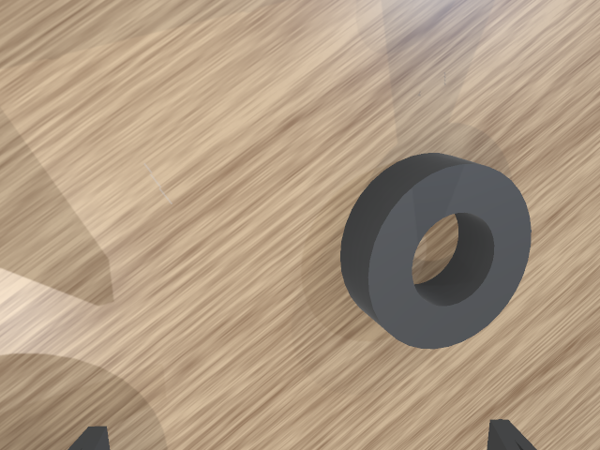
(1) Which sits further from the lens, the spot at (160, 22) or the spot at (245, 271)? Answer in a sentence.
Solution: Given the spot at (245, 271) and the spot at (160, 22), the farther one from the lens is the spot at (245, 271).
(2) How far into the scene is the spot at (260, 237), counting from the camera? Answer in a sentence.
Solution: The estimated depth of the spot at (260, 237) from the camera is 18.3 centimeters.
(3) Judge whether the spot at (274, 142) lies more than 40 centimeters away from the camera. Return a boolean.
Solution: False
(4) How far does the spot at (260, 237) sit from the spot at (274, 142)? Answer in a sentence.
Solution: The real-world distance between the spot at (274, 142) and the spot at (260, 237) is approximately 3.0 centimeters.
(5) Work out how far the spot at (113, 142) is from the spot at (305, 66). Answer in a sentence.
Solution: The vector from the spot at (113, 142) to the spot at (305, 66) has a length of 5.8 centimeters.
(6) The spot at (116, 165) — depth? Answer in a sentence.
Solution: The range from the camera to the spot at (116, 165) is 16.0 centimeters.
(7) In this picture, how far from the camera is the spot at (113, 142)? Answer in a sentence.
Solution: The distance from the camera to the spot at (113, 142) is 15.8 centimeters.
